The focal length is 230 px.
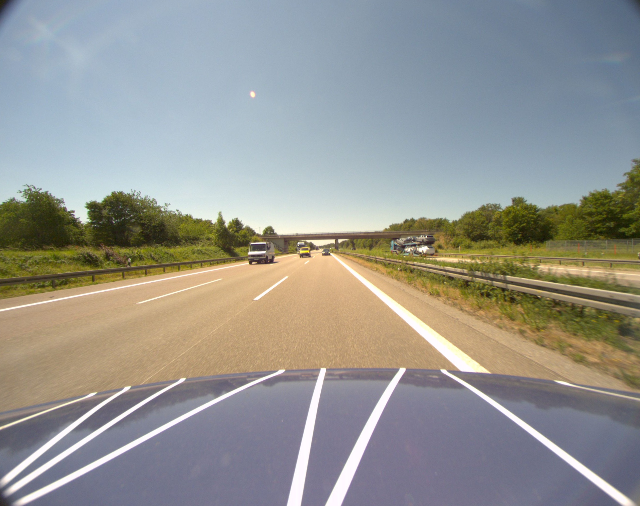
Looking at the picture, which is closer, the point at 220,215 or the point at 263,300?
the point at 263,300

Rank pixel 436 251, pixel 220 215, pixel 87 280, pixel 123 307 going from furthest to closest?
pixel 220 215 → pixel 436 251 → pixel 87 280 → pixel 123 307

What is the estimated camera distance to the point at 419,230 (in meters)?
76.3

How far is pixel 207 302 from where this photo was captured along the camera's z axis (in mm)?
7798

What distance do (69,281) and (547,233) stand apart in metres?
84.7

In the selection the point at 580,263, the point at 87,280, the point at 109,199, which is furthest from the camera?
the point at 109,199

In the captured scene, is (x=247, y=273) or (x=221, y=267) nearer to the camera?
(x=247, y=273)

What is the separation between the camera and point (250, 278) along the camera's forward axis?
14.1 metres

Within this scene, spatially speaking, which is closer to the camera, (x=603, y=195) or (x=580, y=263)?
(x=580, y=263)

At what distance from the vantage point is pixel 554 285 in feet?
14.6

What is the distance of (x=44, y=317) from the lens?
674 cm

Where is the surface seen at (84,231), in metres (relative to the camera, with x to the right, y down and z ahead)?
(-51.94, -4.73, 52.66)

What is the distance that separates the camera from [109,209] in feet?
145

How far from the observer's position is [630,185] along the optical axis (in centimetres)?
2650

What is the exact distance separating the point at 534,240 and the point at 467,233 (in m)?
14.5

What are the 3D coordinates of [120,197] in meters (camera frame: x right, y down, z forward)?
(-38.32, -10.70, 45.60)

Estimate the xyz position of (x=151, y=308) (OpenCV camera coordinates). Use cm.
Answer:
(-520, 172, 734)

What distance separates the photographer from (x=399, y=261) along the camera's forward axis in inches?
519

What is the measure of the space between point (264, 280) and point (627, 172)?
4540cm

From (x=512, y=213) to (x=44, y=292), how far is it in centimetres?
8194

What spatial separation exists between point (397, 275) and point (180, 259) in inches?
974

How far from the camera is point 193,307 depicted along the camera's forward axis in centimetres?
723

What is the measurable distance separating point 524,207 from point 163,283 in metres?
77.6
